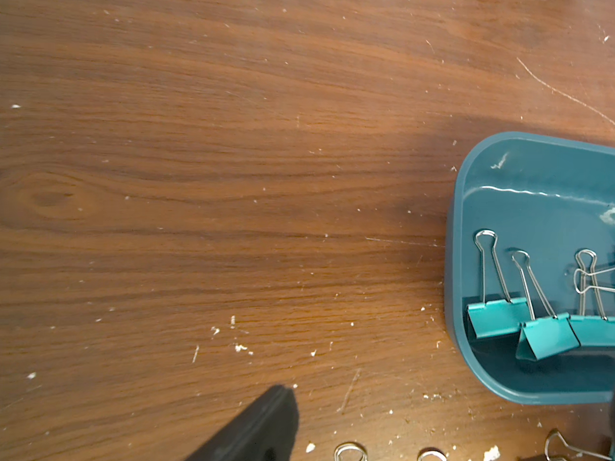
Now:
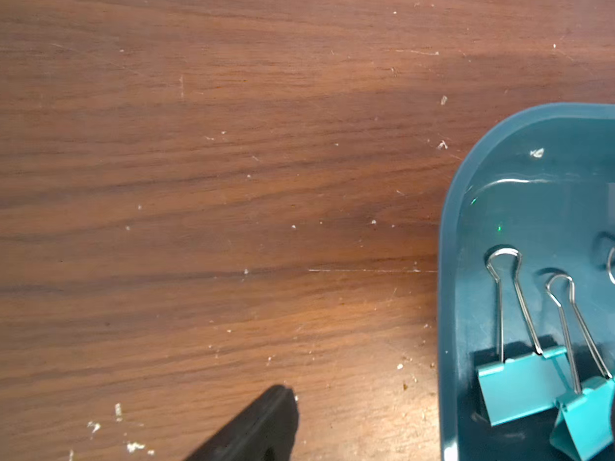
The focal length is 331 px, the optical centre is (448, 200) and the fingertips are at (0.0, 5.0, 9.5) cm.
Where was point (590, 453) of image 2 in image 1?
[543, 355]
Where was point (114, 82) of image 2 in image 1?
[258, 115]
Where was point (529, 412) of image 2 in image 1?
[501, 332]
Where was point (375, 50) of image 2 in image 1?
[414, 111]
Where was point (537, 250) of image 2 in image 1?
[507, 235]
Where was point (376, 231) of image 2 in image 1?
[410, 218]
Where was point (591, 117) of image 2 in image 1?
[537, 141]
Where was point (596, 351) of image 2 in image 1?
[547, 302]
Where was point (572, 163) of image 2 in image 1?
[530, 178]
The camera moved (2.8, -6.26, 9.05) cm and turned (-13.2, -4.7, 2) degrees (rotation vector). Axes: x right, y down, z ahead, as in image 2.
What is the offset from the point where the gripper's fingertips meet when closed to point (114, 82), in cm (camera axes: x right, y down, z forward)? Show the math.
Match in image 1: (258, 115)
Lens distortion: small
With the camera's turn undone = (258, 115) rotated by (13.2, 4.7, -2) degrees = (274, 40)
Parallax in x = 274 - 114 = 160 px
Pixels from centre = 274 - 448 = -174 px
Depth = (focal length × move right - pixels from centre × move ahead) / parallax = (331 × 2.8 - (-174) × 9.05) / 160 = (926.8 - (-1574.7)) / 160 = 2501.5 / 160 = 15.6 cm
Right of the camera ≈ -15.8 cm
Down from the camera ≈ -5.3 cm
Offset = (right, down, depth) - fingertips = (-15.8, -5.3, 15.6) - (0.0, 5.0, 9.5) = (-15.8, -10.3, 6.1) cm
If I closed now, would that point be between the fingertips? no
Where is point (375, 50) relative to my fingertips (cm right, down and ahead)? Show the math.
Match in image 1: (414, 111)
Lens distortion: small
With the camera's turn undone = (414, 111) rotated by (13.2, 4.7, -2) degrees = (435, 24)
Parallax in x = 435 - 375 = 60 px
Pixels from centre = 435 - 448 = -13 px
Depth = (focal length × move right - pixels from centre × move ahead) / parallax = (331 × 2.8 - (-13) × 9.05) / 60 = (926.8 - (-117.65)) / 60 = 1044.45 / 60 = 17.4 cm
Right of the camera ≈ -3.8 cm
Down from the camera ≈ -7.4 cm
Offset = (right, down, depth) - fingertips = (-3.8, -7.4, 17.4) - (0.0, 5.0, 9.5) = (-3.8, -12.4, 7.9) cm
If I closed now, would that point be between the fingertips? no
